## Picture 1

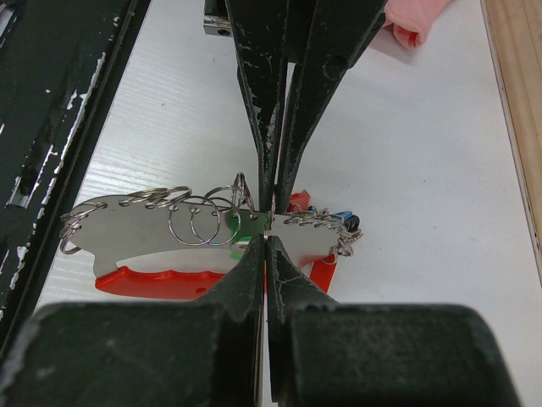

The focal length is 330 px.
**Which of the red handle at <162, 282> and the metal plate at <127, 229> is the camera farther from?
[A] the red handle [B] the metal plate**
A

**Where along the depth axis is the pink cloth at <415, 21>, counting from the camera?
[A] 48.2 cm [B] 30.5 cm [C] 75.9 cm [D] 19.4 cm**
B

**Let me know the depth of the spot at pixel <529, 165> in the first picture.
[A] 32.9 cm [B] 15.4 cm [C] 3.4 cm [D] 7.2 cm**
A

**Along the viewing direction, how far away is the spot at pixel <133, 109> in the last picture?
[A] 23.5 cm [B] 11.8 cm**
A

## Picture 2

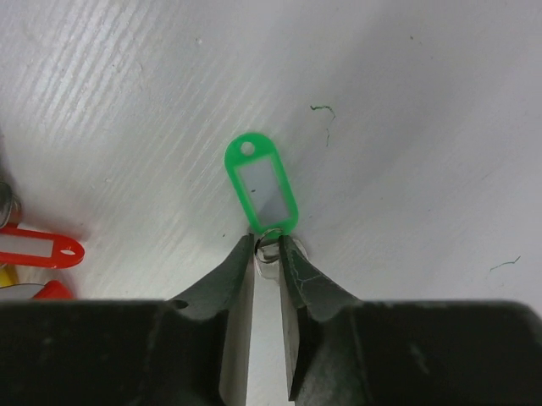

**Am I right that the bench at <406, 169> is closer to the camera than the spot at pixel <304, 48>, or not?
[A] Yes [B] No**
B

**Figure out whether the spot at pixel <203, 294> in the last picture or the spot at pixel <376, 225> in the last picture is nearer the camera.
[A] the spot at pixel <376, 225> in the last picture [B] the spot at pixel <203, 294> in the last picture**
B

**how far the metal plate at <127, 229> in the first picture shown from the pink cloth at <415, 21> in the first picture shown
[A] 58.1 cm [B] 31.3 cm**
B

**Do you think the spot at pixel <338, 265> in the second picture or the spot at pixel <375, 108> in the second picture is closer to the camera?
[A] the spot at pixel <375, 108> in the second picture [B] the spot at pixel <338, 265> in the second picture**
A

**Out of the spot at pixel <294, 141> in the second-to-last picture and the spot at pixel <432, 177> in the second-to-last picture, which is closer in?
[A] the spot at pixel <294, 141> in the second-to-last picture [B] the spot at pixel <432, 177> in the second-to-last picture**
A

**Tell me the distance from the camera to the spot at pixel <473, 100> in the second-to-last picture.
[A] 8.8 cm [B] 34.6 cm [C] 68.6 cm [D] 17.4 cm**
B

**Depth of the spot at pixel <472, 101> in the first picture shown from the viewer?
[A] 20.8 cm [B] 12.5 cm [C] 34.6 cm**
C

